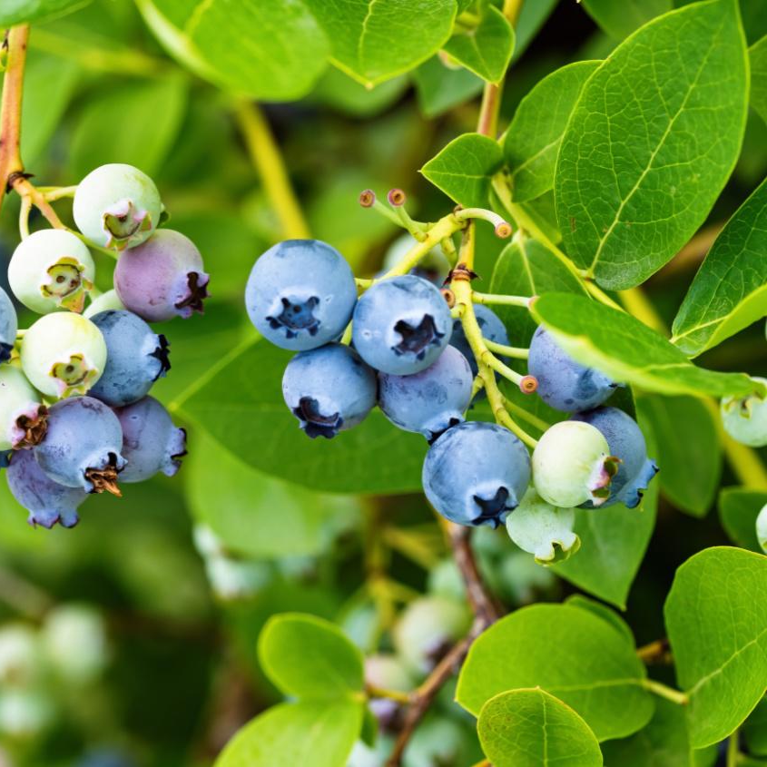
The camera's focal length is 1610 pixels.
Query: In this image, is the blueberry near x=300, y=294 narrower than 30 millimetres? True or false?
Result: True
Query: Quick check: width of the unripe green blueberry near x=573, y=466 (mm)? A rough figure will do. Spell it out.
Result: Eleven millimetres
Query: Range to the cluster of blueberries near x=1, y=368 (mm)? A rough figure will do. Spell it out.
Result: Two hundred seventeen millimetres
